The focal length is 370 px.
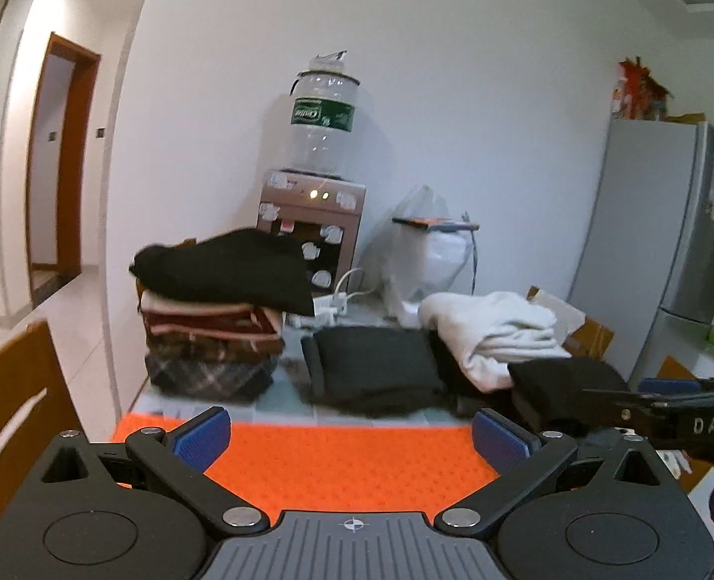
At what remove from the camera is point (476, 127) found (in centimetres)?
117.7

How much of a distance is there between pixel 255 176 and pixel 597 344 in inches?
48.19

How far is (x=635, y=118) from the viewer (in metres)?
1.176

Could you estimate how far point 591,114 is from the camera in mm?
1230

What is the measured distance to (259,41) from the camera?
958 mm

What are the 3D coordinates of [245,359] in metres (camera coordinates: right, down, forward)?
(-0.171, 0.105, 0.546)

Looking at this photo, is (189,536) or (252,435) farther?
(252,435)

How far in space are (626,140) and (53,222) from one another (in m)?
4.199

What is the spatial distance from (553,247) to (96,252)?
3563 millimetres

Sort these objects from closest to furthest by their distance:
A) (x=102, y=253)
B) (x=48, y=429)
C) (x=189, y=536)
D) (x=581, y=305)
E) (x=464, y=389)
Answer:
(x=189, y=536) < (x=48, y=429) < (x=464, y=389) < (x=102, y=253) < (x=581, y=305)

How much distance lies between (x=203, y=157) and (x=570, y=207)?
1.399 m

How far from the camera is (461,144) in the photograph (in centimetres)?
118.8

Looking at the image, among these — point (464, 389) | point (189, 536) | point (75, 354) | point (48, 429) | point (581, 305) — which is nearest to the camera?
point (189, 536)

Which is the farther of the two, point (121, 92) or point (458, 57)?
point (458, 57)

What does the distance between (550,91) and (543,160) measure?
0.966 feet

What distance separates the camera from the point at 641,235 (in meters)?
1.113

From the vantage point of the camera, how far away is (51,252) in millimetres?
2701

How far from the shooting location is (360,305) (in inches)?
43.48

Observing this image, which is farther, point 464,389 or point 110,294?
point 110,294

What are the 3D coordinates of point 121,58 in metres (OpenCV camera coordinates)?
(-0.763, -0.787, 0.872)

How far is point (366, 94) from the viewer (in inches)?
42.46

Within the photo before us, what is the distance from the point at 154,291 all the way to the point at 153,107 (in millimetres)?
846

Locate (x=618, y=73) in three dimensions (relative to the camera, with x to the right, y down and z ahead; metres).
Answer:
(1.187, -1.025, 1.181)
